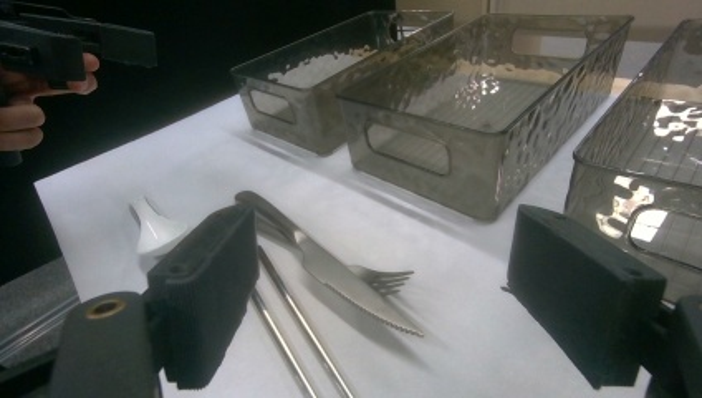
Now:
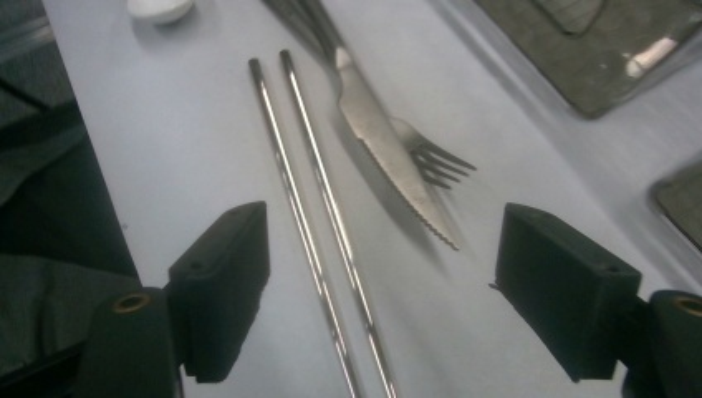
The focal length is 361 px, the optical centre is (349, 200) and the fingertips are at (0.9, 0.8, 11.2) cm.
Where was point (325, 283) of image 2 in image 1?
out of view
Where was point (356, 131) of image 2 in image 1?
[320, 279]
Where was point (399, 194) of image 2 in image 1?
[364, 311]
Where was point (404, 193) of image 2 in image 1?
[367, 308]
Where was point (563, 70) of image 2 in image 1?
[458, 198]
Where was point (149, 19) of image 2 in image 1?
[151, 253]
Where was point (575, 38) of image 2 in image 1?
[447, 176]
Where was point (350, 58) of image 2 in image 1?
[305, 235]
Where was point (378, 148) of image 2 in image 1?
[340, 285]
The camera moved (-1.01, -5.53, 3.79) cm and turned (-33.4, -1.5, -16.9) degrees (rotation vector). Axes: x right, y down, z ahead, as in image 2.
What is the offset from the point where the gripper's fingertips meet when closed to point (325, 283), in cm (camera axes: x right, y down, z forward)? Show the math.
Match in image 1: out of view, so can't triangulate
Depth by eye: about 17.4 cm
Right of the camera = (x - centre x) * depth / focal length = (325 - 349) * 17.4 / 361 = -1.2 cm
Down from the camera = (y - centre y) * depth / focal length = (283 - 200) * 17.4 / 361 = 4.0 cm
Offset = (right, down, depth) - fingertips = (-1.2, 4.0, 17.4) - (0.9, 0.8, 11.2) = (-2.1, 3.2, 6.2) cm
Between the fingers? no
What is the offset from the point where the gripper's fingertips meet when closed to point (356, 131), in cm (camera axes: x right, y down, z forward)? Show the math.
Match in image 1: (320, 279)
Lens distortion: small
Corrected for the turn = (320, 279) rotated by (33.4, 1.5, 16.9) degrees = (338, 53)
Disparity in y = 53 - 131 = -78 px
Pixels from centre = 53 - 200 = -147 px
Depth = (focal length * move down - pixels from centre * move ahead) / disparity = (361 * (-5.53) - (-147) * 3.79) / (-78) = (-1996.33 - (-557.13)) / (-78) = -1439.2 / (-78) = 18.5 cm
Right of the camera = (x - centre x) * depth / focal length = (356 - 349) * 18.5 / 361 = 0.4 cm
Down from the camera = (y - centre y) * depth / focal length = (131 - 200) * 18.5 / 361 = -3.5 cm
Offset = (right, down, depth) - fingertips = (0.4, -3.5, 18.5) - (0.9, 0.8, 11.2) = (-0.5, -4.3, 7.3) cm
Between the fingers? no
